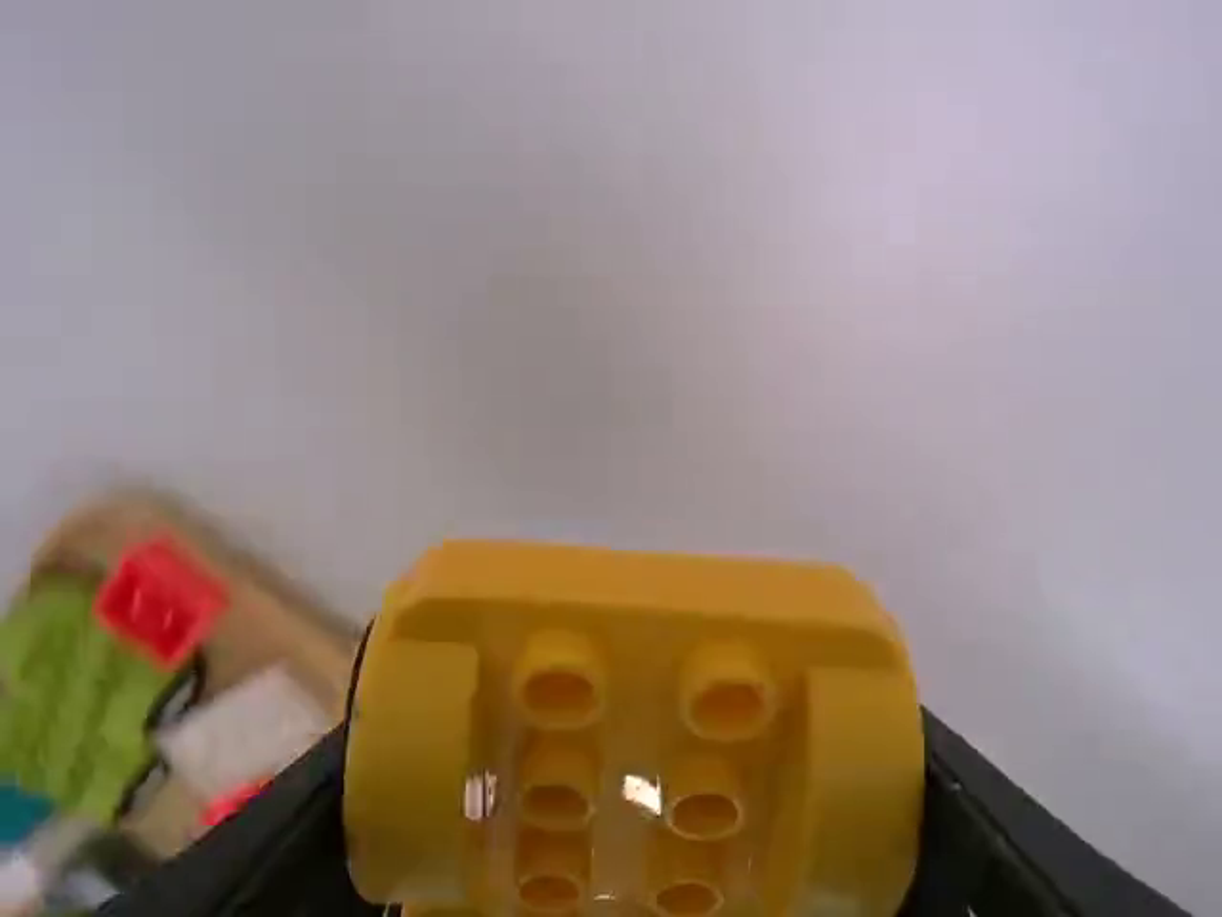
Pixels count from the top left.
Tell me: the white block at 251,734 or the yellow block at 631,767, which is nearer the camera?
A. the white block
B. the yellow block
B. the yellow block

Let's figure out how wide the red block at 163,598 is.
A. 0.15 metres
B. 0.30 metres
C. 0.04 metres
D. 0.07 metres
C. 0.04 metres

